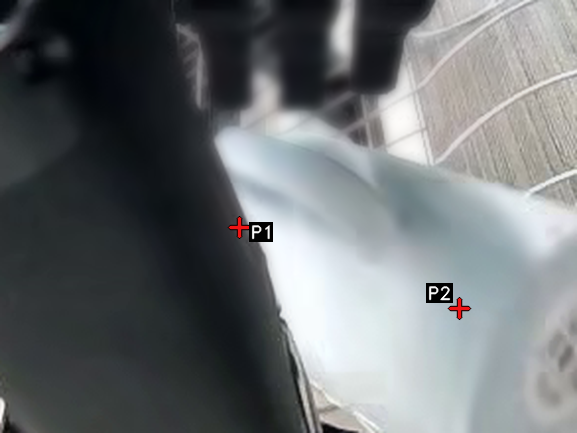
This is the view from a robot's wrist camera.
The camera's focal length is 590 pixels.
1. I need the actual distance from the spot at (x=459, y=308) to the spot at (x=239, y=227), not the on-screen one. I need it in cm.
Approx. 5.7 cm.
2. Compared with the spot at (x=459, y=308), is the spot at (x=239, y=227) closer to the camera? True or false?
True.
